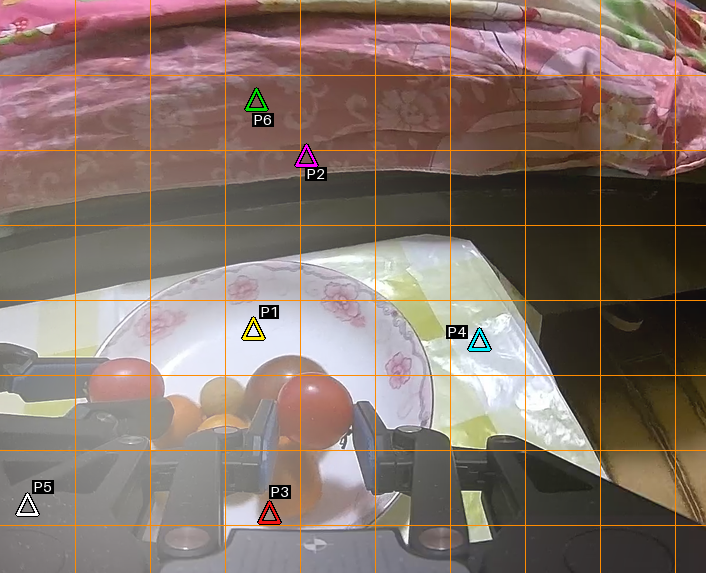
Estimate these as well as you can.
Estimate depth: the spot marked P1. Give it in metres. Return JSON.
{"value_m": 0.259}
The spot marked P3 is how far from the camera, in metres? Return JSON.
{"value_m": 0.177}
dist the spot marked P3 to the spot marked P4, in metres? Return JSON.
{"value_m": 0.157}
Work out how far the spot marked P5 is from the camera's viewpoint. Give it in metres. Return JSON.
{"value_m": 0.049}
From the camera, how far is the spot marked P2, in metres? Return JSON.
{"value_m": 0.285}
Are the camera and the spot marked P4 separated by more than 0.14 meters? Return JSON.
{"value": true}
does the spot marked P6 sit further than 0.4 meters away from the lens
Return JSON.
{"value": false}
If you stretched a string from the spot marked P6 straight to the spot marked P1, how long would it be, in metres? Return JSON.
{"value_m": 0.148}
